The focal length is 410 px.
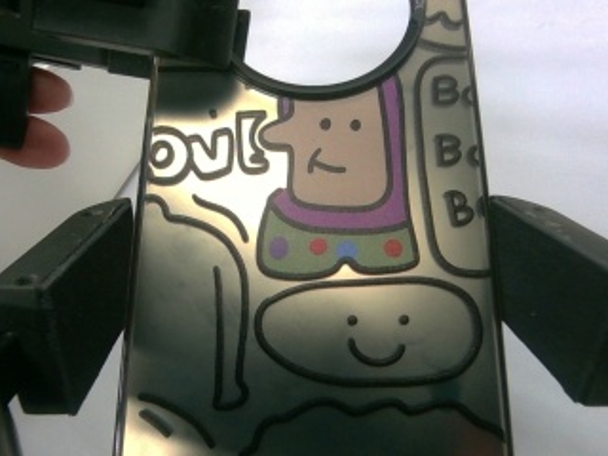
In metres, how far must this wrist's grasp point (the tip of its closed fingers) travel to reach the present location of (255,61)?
0.26

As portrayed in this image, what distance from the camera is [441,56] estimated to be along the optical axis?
0.323 ft

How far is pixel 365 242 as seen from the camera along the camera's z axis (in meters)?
0.09

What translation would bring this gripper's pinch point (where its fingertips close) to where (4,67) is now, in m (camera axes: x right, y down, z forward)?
(-0.096, -0.057, 0.011)

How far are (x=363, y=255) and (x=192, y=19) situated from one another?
2.34 inches

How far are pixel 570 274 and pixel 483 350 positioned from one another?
2.2cm

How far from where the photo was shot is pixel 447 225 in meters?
0.09

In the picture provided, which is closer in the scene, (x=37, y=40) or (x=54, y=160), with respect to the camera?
(x=37, y=40)

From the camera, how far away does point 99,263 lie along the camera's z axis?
76mm

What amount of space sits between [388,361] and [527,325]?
2.9 cm

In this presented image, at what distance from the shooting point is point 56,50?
0.396 ft

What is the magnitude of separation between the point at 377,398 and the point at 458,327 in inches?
0.85

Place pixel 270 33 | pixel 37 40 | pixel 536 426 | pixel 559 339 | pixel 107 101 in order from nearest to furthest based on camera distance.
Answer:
1. pixel 559 339
2. pixel 37 40
3. pixel 536 426
4. pixel 107 101
5. pixel 270 33

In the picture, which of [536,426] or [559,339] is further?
[536,426]

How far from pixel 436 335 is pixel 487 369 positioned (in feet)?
0.04

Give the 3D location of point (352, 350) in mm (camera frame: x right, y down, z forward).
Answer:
(10, 25, 84)

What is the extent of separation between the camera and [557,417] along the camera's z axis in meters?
0.14

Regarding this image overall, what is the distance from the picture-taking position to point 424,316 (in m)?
0.09

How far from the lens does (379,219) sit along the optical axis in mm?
89

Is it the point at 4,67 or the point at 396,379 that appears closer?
the point at 396,379

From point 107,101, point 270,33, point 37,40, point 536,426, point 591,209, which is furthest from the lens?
point 270,33

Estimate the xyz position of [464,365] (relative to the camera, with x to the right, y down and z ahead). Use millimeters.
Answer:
(32, 27, 83)

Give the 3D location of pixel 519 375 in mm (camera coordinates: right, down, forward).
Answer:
(78, 54, 155)

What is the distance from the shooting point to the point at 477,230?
89 millimetres

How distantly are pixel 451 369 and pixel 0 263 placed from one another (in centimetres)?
26.8

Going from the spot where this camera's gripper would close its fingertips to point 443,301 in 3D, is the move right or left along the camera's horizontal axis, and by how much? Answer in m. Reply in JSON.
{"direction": "right", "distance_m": 0.026}

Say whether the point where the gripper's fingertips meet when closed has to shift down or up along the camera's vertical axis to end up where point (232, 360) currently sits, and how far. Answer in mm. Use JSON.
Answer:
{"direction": "down", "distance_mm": 21}
